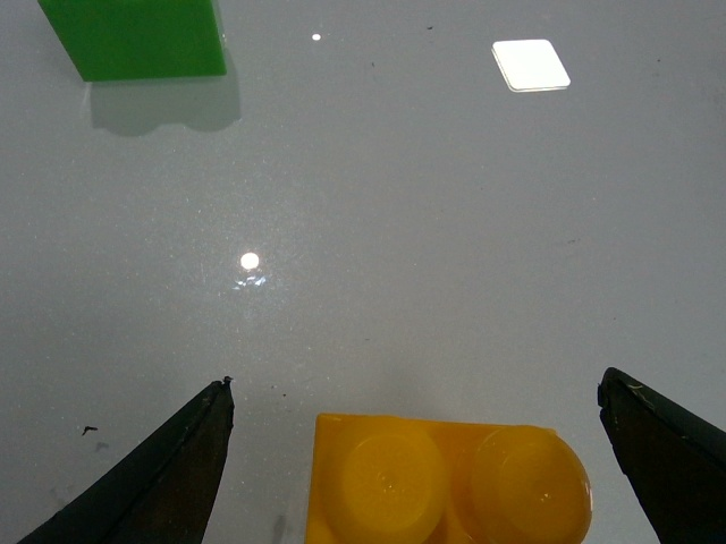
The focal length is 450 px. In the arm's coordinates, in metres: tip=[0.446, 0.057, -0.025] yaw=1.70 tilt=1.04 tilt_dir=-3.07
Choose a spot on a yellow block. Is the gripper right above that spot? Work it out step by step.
Yellow block: at (452, 482)
Going straight down, the gripper lands at: (369, 425)
Error right in the picture: about 0.012 m
Error up in the picture: about -0.021 m
Picture right, in the arm's axes = (cos(yaw), sin(yaw)) = (cos(1.70), sin(1.70)) = (-0.129, 0.992)
Picture up, in the arm's axes = (-sin(yaw), cos(yaw)) = (-0.992, -0.129)
Move = error right * picture right + error up * picture up = 0.012 * (-0.129, 0.992) + (-0.021) * (-0.992, -0.129) = (0.019, 0.015) m
Goal = tip + move = (0.446, 0.057) + (0.019, 0.015) = (0.465, 0.072) m
Distance to move = sqrt(0.019^2 + 0.015^2) = 0.024 m
Lined up (within 0.02 m)? 0.024 >= 0.02, so no
